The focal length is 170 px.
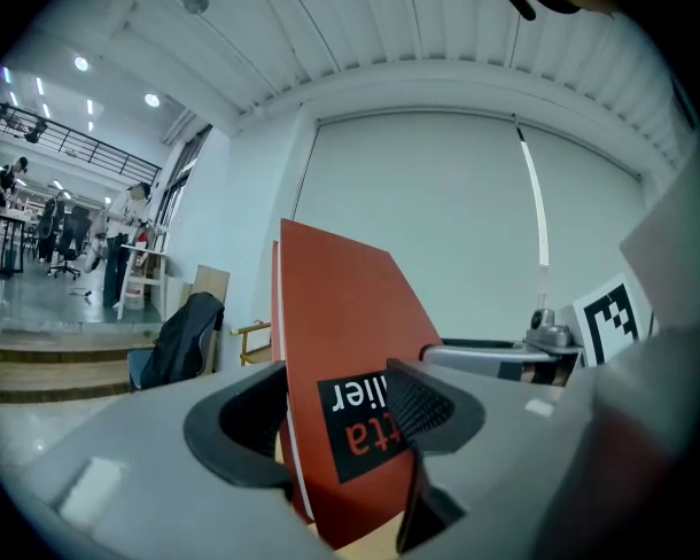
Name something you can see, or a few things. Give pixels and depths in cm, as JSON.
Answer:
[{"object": "book", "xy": [347, 365], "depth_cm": 10.0}]

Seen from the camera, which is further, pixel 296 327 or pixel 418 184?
pixel 418 184

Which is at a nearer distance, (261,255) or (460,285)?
(460,285)

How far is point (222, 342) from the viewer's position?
3.817ft

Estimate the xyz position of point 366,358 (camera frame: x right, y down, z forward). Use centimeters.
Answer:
(1.1, 5.1, 10.8)

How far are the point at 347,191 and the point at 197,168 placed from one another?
8.504ft

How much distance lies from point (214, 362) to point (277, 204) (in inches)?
56.43

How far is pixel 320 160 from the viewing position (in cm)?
125.8

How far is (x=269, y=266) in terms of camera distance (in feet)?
3.806

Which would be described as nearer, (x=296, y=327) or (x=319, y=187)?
(x=296, y=327)

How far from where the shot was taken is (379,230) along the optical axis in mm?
1050

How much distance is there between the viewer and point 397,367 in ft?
0.275

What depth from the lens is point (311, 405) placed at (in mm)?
77

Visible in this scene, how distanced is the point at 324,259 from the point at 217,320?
1.127 meters

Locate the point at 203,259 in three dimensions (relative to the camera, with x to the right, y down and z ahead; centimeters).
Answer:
(-142.1, -19.6, 136.6)

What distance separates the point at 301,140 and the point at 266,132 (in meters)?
0.488

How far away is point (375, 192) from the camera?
1080 millimetres

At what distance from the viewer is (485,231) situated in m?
0.845
